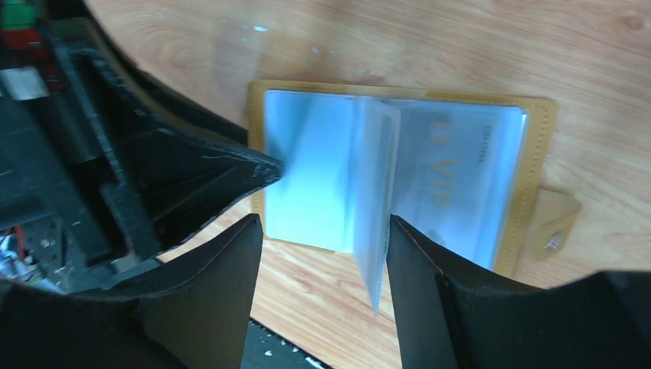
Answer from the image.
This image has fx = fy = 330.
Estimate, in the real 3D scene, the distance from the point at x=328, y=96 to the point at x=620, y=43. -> 12.9 centimeters.
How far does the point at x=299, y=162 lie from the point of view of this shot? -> 19.8 centimeters.
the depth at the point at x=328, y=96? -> 18.3 centimeters.
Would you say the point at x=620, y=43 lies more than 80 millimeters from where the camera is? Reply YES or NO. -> YES.
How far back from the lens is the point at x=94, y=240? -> 12.9 centimeters.
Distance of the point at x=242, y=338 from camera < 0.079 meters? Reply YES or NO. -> NO.
